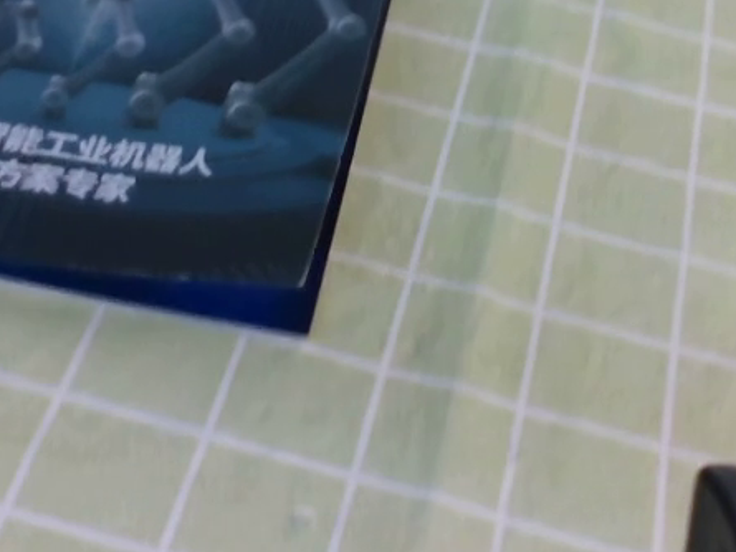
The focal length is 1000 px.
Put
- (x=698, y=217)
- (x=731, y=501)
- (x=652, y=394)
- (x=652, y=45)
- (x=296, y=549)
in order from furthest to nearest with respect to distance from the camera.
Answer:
(x=652, y=45)
(x=698, y=217)
(x=652, y=394)
(x=296, y=549)
(x=731, y=501)

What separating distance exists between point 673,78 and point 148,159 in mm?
220

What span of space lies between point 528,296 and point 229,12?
0.536ft

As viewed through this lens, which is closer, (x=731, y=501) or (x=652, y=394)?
(x=731, y=501)

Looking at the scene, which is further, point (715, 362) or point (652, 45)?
point (652, 45)

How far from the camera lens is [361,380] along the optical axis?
326mm

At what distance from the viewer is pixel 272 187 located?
1.148 feet

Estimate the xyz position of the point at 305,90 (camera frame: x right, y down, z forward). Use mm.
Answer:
(-24, -70, 377)

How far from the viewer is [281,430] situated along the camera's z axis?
1.027ft

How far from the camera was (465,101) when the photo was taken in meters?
0.399

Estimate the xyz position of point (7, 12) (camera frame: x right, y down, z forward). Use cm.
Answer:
(-13.6, -10.0, 38.1)

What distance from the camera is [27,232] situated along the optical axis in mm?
330

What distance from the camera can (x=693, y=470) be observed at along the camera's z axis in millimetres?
325

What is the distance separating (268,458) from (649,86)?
0.743 feet

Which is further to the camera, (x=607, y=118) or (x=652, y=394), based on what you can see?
(x=607, y=118)

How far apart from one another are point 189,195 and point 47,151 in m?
0.052

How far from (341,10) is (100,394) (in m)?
0.185

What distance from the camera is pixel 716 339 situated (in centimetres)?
35.3

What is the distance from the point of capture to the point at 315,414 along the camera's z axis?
31.7 cm

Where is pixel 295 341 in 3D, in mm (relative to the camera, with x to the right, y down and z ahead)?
(-24, 22, 330)

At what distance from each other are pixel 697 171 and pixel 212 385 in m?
0.208

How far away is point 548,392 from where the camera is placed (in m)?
0.333

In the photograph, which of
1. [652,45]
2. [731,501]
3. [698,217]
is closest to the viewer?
[731,501]
